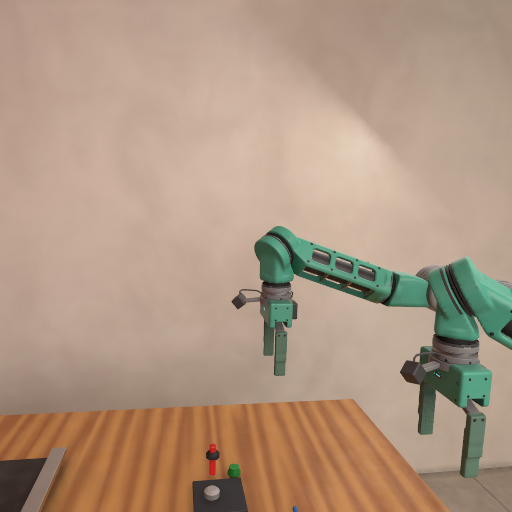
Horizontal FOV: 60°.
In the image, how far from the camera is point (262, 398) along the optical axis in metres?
2.253

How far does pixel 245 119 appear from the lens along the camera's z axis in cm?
205.6

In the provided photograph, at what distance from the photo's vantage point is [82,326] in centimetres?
205.4

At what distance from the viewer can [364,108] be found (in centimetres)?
214.6

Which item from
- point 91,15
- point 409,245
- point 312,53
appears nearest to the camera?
point 91,15

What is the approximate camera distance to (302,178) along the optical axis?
7.017 feet

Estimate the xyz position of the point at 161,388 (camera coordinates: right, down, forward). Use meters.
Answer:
(-0.459, 0.643, 2.156)

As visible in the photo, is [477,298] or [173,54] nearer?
[477,298]

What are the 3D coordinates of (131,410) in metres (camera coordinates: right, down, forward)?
(-0.341, 0.423, 1.217)

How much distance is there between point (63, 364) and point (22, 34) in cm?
144.5

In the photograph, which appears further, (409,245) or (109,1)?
(409,245)

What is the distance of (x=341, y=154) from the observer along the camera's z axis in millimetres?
2156

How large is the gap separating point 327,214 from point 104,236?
41.68 inches

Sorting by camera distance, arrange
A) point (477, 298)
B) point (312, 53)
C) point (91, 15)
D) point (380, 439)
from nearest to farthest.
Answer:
point (477, 298) → point (380, 439) → point (91, 15) → point (312, 53)

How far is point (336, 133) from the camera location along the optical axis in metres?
2.138

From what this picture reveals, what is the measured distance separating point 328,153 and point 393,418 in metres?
1.449

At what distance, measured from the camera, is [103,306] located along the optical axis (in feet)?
6.752

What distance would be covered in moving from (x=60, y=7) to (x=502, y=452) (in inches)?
125.57

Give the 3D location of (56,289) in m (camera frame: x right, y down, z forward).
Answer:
(-0.903, 0.152, 2.012)

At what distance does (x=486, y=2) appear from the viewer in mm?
2180

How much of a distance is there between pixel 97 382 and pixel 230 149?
4.138ft

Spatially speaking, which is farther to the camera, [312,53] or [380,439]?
[312,53]

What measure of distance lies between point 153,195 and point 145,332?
646 millimetres
